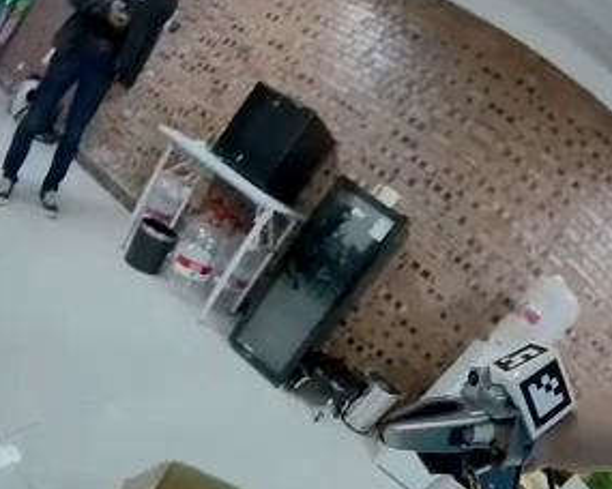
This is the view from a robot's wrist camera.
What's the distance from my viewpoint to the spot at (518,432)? 21.8 cm
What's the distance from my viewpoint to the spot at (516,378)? 23.0 cm
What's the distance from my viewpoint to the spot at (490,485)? 21.8 cm
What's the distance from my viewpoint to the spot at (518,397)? 22.4 cm
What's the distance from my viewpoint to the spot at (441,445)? 24.0 cm
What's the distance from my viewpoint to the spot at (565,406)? 21.9 cm
